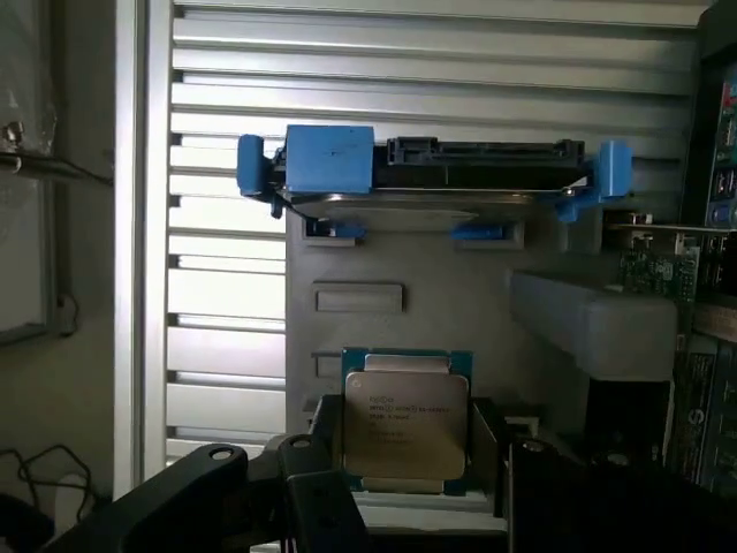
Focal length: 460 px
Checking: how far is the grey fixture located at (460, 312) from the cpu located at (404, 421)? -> Roughly 0.161 m in a straight line.
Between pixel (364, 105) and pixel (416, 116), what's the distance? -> Around 0.034 m.
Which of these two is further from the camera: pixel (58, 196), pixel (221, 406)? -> Pixel (58, 196) is further away.
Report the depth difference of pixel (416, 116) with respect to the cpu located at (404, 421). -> by 0.149 m
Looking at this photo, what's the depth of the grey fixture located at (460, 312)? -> Depth: 0.291 m.
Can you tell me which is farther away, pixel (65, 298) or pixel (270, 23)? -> Pixel (65, 298) is more distant.
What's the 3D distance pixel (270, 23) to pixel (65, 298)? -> Estimated: 1.115 m.
